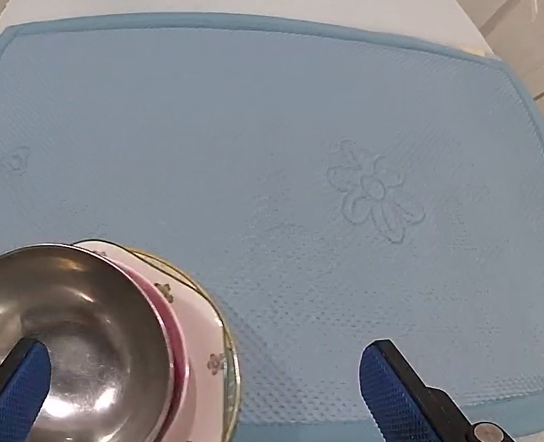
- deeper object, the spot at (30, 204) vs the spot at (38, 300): The spot at (30, 204).
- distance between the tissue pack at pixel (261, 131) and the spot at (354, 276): No tissue pack in this image.
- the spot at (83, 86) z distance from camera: 16.3in.
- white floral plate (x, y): (203, 388)
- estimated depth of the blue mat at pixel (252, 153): 15.7in.
